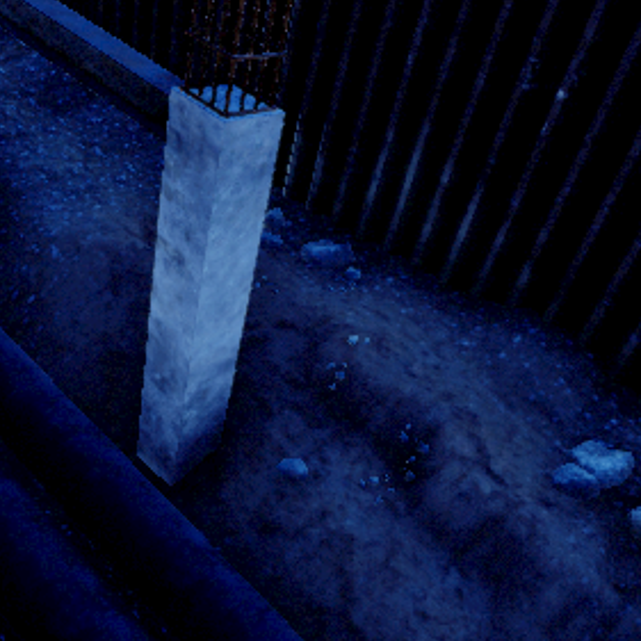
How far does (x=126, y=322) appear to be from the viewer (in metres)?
9.18

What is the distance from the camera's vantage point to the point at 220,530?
7112 mm

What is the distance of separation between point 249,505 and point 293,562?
759 mm

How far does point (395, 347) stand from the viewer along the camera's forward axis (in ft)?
28.0

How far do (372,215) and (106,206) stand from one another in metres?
3.81

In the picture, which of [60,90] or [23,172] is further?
[60,90]

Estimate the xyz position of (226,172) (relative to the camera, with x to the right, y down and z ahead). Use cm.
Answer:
(-69, -108, 558)

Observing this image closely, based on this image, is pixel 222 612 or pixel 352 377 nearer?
pixel 222 612

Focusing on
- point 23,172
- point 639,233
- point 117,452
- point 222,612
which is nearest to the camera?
point 222,612

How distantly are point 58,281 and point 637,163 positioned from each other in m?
7.10

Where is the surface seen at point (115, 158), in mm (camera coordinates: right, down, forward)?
(-3245, -2511, 11858)

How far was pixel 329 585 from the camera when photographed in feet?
22.0

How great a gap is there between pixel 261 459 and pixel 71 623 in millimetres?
2959

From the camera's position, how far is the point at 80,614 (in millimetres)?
5012

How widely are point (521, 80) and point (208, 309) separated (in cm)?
459

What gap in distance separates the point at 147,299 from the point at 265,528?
3.58m

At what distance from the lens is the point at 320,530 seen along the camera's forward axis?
7.07 metres

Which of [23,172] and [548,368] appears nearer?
[548,368]

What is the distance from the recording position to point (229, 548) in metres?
6.98

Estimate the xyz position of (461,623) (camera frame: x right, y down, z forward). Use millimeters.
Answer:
(1288, 2774, 6415)

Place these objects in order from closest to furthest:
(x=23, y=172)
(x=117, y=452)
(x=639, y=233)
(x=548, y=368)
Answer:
(x=117, y=452) → (x=639, y=233) → (x=548, y=368) → (x=23, y=172)

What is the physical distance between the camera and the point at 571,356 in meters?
8.59

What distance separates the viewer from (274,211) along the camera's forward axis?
10.6 meters
